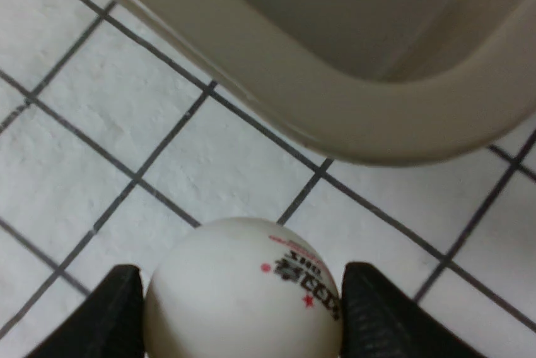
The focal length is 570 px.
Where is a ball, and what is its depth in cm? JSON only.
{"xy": [242, 318], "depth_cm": 9.5}
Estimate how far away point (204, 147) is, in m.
0.16
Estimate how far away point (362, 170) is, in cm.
15.4
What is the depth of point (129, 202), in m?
0.16
